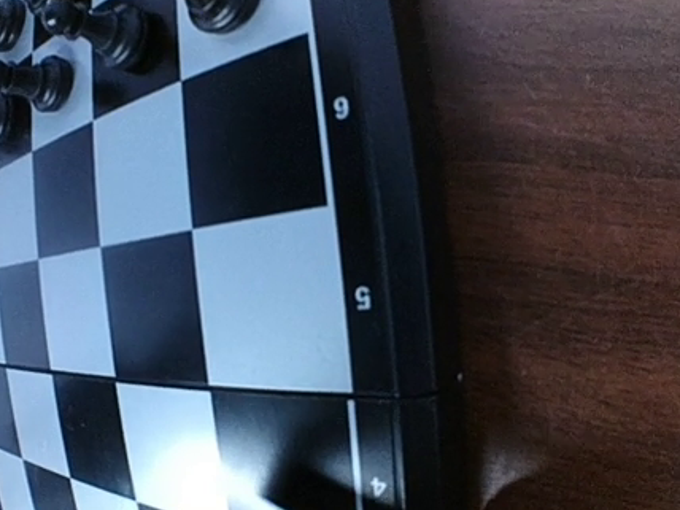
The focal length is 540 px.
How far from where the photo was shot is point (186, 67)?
105 mm

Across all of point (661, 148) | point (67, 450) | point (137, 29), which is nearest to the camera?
point (661, 148)

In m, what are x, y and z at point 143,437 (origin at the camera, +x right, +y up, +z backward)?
(-0.046, -0.043, -0.117)

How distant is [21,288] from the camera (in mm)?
142

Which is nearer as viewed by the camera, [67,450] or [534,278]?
[534,278]

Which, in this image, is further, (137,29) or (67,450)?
(67,450)

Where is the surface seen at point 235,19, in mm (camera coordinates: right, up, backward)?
(-19, 45, -95)

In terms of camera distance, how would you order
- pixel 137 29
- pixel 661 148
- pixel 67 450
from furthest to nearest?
1. pixel 67 450
2. pixel 137 29
3. pixel 661 148

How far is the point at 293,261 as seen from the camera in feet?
0.31

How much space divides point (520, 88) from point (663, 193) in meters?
0.03

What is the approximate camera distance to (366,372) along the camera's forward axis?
0.09 m

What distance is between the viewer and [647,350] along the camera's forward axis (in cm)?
8.0

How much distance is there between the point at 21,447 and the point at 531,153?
0.17 meters

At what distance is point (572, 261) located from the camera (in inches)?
3.39

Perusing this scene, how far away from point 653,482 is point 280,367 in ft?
0.24

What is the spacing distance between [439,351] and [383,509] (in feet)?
0.10

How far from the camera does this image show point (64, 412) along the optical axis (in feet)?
0.44

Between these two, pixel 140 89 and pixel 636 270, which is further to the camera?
pixel 140 89

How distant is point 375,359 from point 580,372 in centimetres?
3.6

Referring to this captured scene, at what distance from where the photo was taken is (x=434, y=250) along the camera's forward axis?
88 millimetres

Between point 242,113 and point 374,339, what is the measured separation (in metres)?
0.05

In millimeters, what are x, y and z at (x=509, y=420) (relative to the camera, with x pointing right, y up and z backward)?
(31, -30, -92)

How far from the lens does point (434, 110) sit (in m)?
0.10
